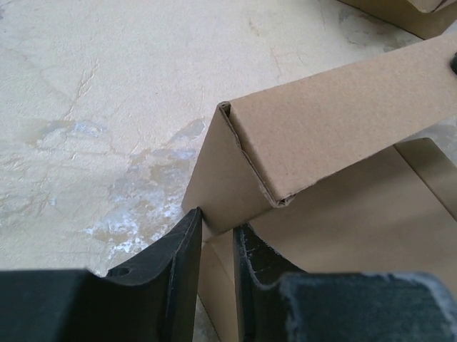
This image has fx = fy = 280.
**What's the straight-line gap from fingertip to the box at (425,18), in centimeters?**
34.5 cm

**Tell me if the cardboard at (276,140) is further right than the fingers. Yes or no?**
yes

